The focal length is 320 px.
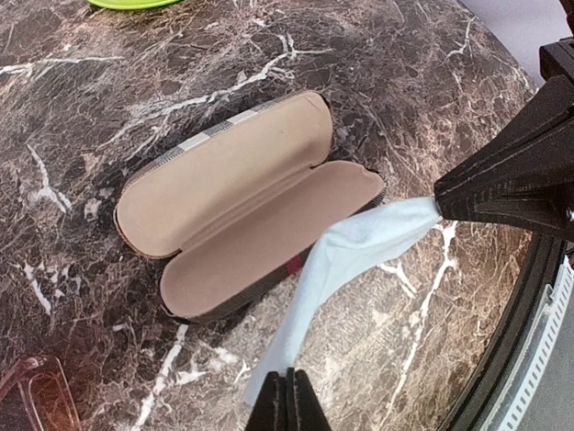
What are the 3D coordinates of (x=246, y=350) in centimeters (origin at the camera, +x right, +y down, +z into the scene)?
(-2.6, 8.9, 19.5)

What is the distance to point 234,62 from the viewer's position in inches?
9.65

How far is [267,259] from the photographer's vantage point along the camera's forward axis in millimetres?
167

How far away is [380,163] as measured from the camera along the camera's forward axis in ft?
0.85

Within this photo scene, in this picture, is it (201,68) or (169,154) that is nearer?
(169,154)

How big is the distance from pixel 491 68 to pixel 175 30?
425mm

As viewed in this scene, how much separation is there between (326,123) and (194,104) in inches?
4.02

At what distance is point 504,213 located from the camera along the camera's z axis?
11.5 cm

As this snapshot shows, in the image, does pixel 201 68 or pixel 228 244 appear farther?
pixel 201 68

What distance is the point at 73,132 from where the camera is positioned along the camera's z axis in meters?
0.20

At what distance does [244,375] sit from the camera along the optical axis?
19.1 centimetres

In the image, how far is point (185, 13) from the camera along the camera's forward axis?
0.25m

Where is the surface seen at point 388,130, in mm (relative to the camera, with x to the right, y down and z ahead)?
(92, -77, 270)

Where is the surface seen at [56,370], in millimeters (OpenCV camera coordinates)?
(-155, 105, 155)

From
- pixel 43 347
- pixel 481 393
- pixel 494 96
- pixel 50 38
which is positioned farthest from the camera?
pixel 494 96

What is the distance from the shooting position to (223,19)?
255mm

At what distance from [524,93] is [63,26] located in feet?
2.03

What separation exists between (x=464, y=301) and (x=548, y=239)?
19.4 cm

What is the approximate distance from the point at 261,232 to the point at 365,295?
0.10 metres

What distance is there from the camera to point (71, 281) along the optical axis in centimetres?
17.3

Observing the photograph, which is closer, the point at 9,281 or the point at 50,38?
the point at 9,281

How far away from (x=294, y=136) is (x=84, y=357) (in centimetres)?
20.6

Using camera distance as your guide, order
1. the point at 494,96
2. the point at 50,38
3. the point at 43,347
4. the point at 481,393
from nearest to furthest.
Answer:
the point at 43,347 < the point at 50,38 < the point at 481,393 < the point at 494,96
